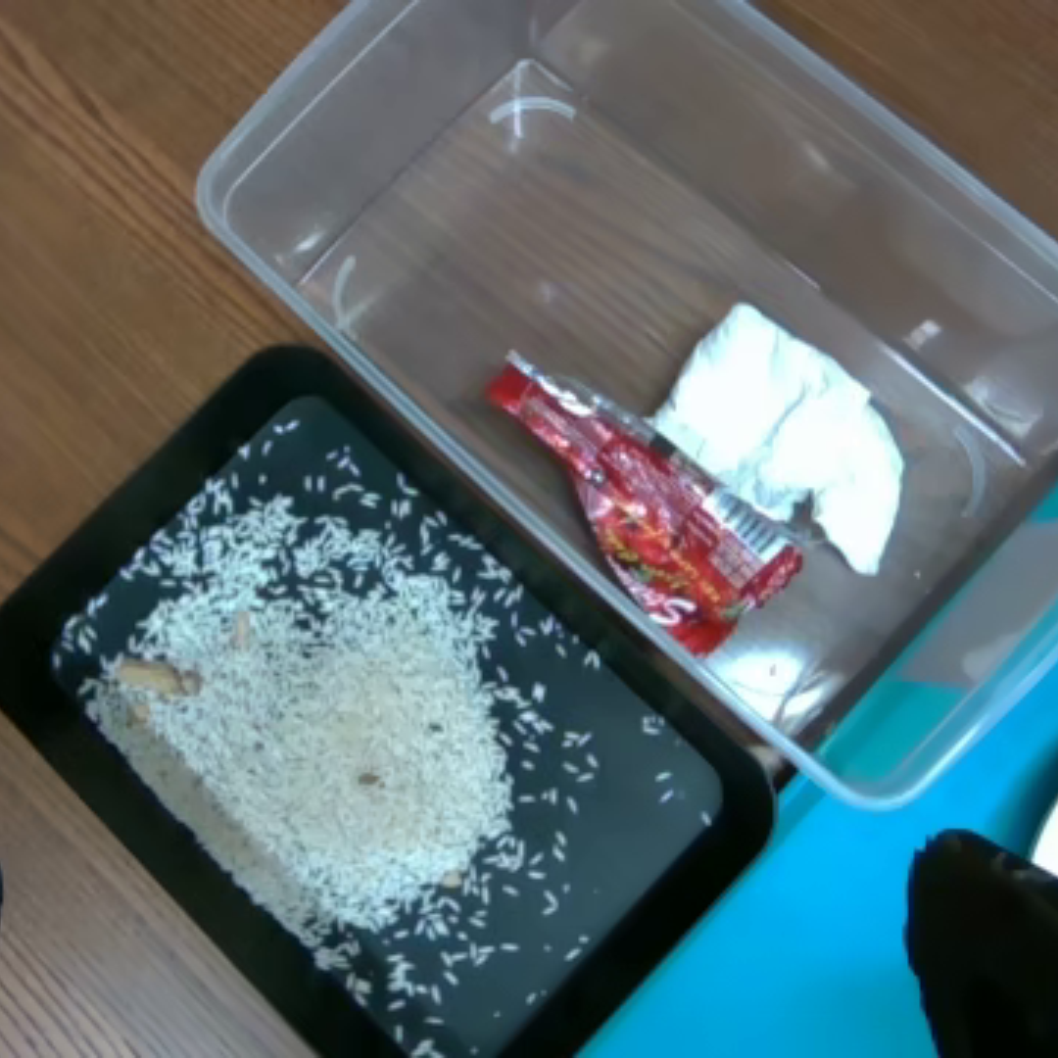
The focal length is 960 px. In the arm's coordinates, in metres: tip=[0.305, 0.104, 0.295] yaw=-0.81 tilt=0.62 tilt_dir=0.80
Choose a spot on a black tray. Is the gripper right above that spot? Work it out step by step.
Black tray: pixel (653, 862)
Spot straight below the gripper: (477, 738)
Gap right in the image ≈ 0.071 m
Gap up in the image ≈ -0.048 m
Image right, in the arm's axes = (cos(yaw), sin(yaw)) = (cos(-0.81), sin(-0.81)) = (0.689, -0.724)
Image up, in the arm's axes = (-sin(yaw), cos(yaw)) = (0.724, 0.689)
Move = gap right · image right + gap up · image up = 0.071 · (0.689, -0.724) + (-0.048) · (0.724, 0.689) = (0.014, -0.084) m
Goal = tip + move = (0.305, 0.104) + (0.014, -0.084) = (0.319, 0.020) m
Length of the move = √(0.014² + (-0.084)²) = 0.085 m
Lined up (within 0.02 m)? 0.085 ≥ 0.02, so no
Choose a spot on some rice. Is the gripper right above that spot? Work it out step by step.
Rice: pixel (321, 762)
Spot straight below the gripper: (477, 738)
Gap right in the image ≈ -0.064 m
Gap up in the image ≈ -0.011 m
Image right, in the arm's axes = (cos(yaw), sin(yaw)) = (cos(-0.81), sin(-0.81)) = (0.689, -0.724)
Image up, in the arm's axes = (-sin(yaw), cos(yaw)) = (0.724, 0.689)
Move = gap right · image right + gap up · image up = -0.064 · (0.689, -0.724) + (-0.011) · (0.724, 0.689) = (-0.052, 0.039) m
Goal = tip + move = (0.305, 0.104) + (-0.052, 0.039) = (0.253, 0.143) m
Length of the move = √((-0.052)² + 0.039²) = 0.065 m
Lined up (within 0.02 m)? 0.065 ≥ 0.02, so no
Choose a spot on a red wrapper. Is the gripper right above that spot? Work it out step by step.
Red wrapper: pixel (700, 553)
Spot straight below the gripper: (477, 738)
Gap right in the image ≈ 0.085 m
Gap up in the image ≈ 0.071 m
Image right, in the arm's axes = (cos(yaw), sin(yaw)) = (cos(-0.81), sin(-0.81)) = (0.689, -0.724)
Image up, in the arm's axes = (-sin(yaw), cos(yaw)) = (0.724, 0.689)
Move = gap right · image right + gap up · image up = 0.085 · (0.689, -0.724) + 0.071 · (0.724, 0.689) = (0.110, -0.013) m
Goal = tip + move = (0.305, 0.104) + (0.110, -0.013) = (0.415, 0.091) m
Length of the move = √(0.110² + (-0.013)²) = 0.111 m
Lined up (within 0.02 m)? 0.111 ≥ 0.02, so no
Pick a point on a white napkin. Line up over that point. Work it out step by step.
White napkin: pixel (771, 421)
Spot straight below the gripper: (477, 738)
Gap right in the image ≈ 0.114 m
Gap up in the image ≈ 0.123 m
Image right, in the arm's axes = (cos(yaw), sin(yaw)) = (cos(-0.81), sin(-0.81)) = (0.689, -0.724)
Image up, in the arm's axes = (-sin(yaw), cos(yaw)) = (0.724, 0.689)
Move = gap right · image right + gap up · image up = 0.114 · (0.689, -0.724) + 0.123 · (0.724, 0.689) = (0.168, 0.002) m
Goal = tip + move = (0.305, 0.104) + (0.168, 0.002) = (0.473, 0.106) m
Length of the move = √(0.168² + 0.002²) = 0.168 m
Lined up already (within 0.02 m)? 0.168 ≥ 0.02, so no
